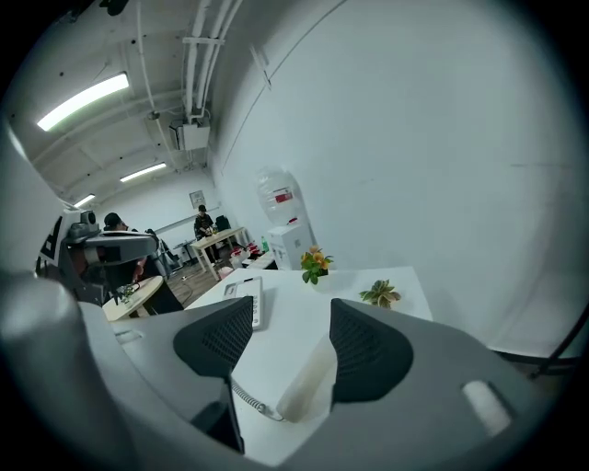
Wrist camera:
From the look of it, the spot at (227, 333) is 6 centimeters from the camera.
From where the picture was taken, the spot at (234, 109) is about 145 centimeters away.
Looking through the camera, the spot at (285, 197) is about 107 centimeters away.
The direct distance between the spot at (257, 117) and the spot at (227, 333) works out to 166 centimeters.
The difference in camera distance, the spot at (251, 212) minus the spot at (257, 117), is 108 centimeters.
Between the spot at (234, 109) and the spot at (204, 140), the distance is 142 centimeters.
